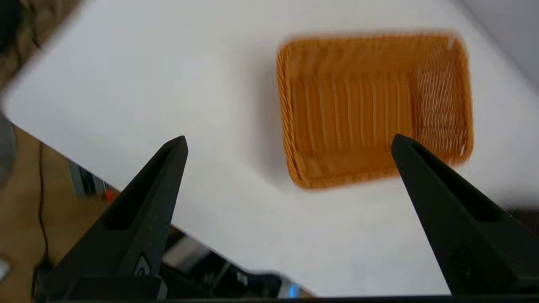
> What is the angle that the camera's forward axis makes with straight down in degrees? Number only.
14
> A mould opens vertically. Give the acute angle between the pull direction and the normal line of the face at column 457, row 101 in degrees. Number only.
74
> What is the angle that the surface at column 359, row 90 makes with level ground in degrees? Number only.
1
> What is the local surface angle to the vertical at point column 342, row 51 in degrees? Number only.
19
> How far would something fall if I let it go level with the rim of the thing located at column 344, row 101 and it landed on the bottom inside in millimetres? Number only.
81
